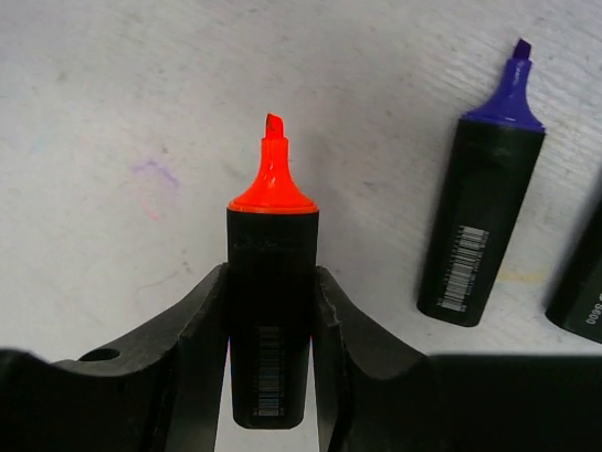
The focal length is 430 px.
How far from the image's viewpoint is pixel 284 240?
0.124 m

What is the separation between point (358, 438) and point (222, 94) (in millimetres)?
154

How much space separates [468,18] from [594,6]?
37 millimetres

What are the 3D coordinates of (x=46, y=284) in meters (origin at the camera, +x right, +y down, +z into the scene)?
(-0.145, 0.033, 0.241)

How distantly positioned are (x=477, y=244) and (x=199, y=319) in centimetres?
10.1

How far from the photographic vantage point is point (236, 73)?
180 mm

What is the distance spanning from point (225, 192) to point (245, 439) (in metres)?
0.127

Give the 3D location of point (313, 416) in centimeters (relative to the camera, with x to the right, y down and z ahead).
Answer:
(0.6, 9.0, 20.3)

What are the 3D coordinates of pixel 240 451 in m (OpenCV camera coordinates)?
(-0.032, 0.117, 0.222)

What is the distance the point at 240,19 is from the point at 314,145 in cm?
5.9

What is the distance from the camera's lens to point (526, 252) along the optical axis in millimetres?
160

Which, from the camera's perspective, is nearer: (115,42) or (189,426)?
(189,426)

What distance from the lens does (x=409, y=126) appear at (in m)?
0.163

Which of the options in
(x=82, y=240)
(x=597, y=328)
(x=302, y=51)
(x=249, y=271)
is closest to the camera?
(x=249, y=271)

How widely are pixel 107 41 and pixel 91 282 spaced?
0.403 ft

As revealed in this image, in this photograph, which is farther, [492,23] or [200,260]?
[200,260]

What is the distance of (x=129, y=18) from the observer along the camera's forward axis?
190 mm

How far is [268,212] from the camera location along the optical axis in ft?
0.399

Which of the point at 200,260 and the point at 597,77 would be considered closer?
the point at 597,77

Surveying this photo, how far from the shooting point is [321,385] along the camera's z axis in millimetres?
124

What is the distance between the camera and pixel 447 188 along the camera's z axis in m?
0.151

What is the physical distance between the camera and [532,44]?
0.478 ft

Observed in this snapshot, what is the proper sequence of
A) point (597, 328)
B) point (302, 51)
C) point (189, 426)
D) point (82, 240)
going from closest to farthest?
point (189, 426) < point (597, 328) < point (302, 51) < point (82, 240)
